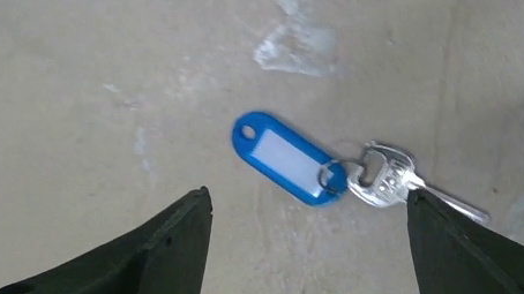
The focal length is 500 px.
Input: Two claims: the shiny silver metal key located at [386, 181] is to the left of the glossy blue plastic tag located at [285, 157], or the shiny silver metal key located at [386, 181] is to the right of the glossy blue plastic tag located at [285, 157], from the camera's view. Which direction appears in the true claim: left or right?
Output: Right.
Input: With the photo rotated by one half turn, is the shiny silver metal key located at [386, 181] to the left or right of the glossy blue plastic tag located at [285, 157]?
Output: Left.
